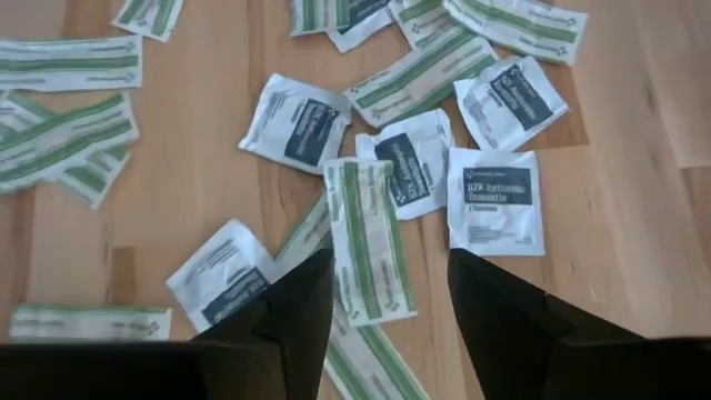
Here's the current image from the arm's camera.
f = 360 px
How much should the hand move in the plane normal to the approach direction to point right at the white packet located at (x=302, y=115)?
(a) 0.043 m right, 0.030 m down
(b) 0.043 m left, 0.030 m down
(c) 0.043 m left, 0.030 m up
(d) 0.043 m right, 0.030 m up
(c)
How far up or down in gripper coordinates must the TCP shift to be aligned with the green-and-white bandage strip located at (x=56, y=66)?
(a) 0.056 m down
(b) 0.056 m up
(b)
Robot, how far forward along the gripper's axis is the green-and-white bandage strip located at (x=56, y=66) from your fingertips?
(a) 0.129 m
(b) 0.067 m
(a)
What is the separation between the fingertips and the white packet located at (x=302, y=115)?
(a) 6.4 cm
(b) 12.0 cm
(b)
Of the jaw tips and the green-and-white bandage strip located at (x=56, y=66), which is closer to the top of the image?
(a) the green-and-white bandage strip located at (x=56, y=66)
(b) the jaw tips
(a)
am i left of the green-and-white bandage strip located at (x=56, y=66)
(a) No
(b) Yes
(a)
